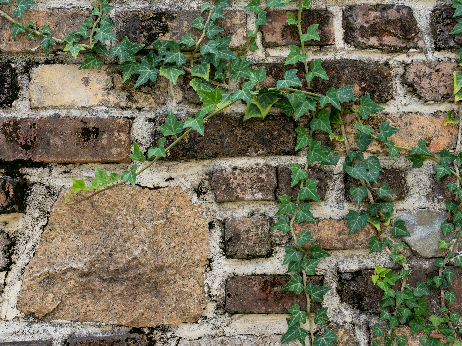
The large stone block seen at <120, 259> measures 25.9cm across.
Looking through the camera, the large stone block seen at <120, 259> is about 76.8cm away.
Measured point to point, the large stone block seen at <120, 259> and the weathered brick seen at <51, 139> are 19.0cm apart.
The weathered brick seen at <51, 139> lies at roughly 77.4cm from the camera.
